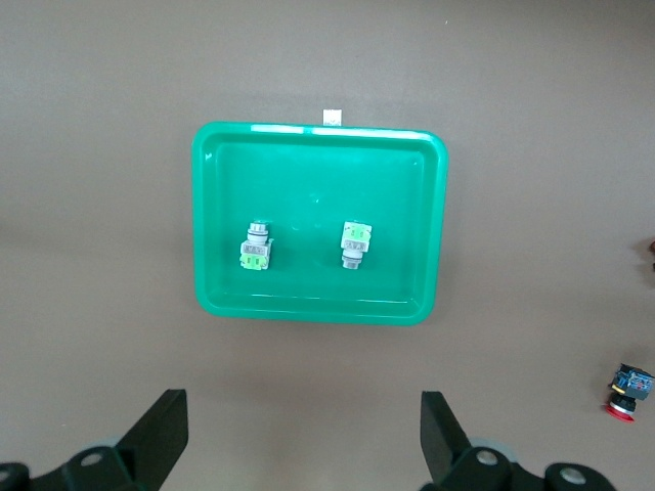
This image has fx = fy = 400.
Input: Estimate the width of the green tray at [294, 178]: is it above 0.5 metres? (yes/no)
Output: No
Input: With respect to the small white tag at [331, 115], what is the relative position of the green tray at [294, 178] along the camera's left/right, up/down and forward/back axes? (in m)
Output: Left 0.051 metres / down 0.082 metres / forward 0.018 metres
